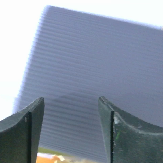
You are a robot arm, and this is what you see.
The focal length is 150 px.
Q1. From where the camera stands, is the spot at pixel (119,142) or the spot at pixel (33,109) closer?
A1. The spot at pixel (119,142) is the nearer one.

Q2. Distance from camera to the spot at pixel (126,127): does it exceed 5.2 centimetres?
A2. Yes.

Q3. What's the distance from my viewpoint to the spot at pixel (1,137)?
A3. It's about 5.7 centimetres away.

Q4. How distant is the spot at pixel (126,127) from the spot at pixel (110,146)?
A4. 3.6 centimetres or so.

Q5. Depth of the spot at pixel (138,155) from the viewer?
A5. That's 6.2 centimetres.

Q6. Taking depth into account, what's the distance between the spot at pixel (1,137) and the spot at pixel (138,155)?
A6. I'd say 5.7 centimetres.

